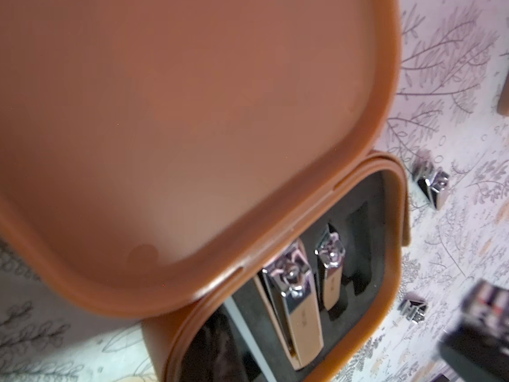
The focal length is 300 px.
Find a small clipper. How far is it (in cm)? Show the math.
Location: (330, 248)
Edge pixels: (322, 305), (333, 227)
Span in the image = √((333 − 322)² + (305 − 227)²) = 79 px
Actual span ≈ 3.1 cm
Depth = focal length × actual span ÷ span in the image = 300 × 3.1 ÷ 79 = 11.8 cm
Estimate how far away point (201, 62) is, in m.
0.066
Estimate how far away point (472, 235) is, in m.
0.256
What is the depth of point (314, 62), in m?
0.083
